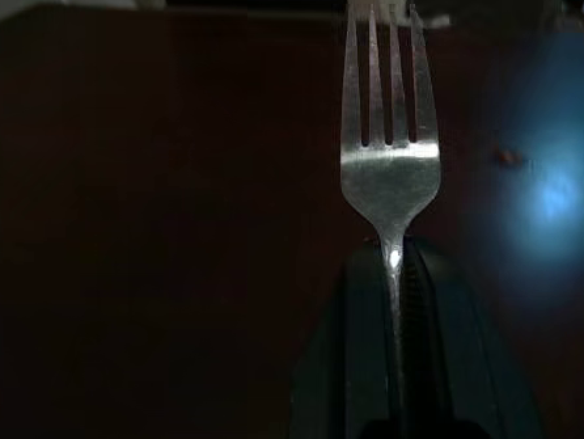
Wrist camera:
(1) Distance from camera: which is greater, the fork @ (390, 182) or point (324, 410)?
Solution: the fork @ (390, 182)
